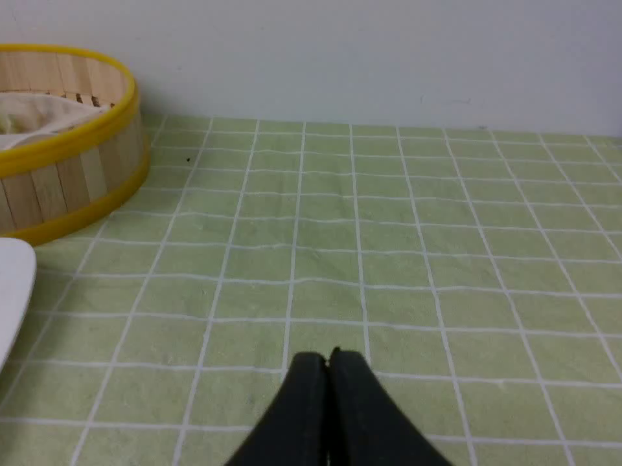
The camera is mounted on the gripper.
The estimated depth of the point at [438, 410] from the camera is 30.4 centimeters.
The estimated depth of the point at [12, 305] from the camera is 33.4 centimeters.
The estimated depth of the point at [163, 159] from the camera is 53.2 centimeters.
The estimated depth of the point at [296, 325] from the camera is 35.4 centimeters.
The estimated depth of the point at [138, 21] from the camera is 56.5 centimeters.
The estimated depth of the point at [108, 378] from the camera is 31.5 centimeters.
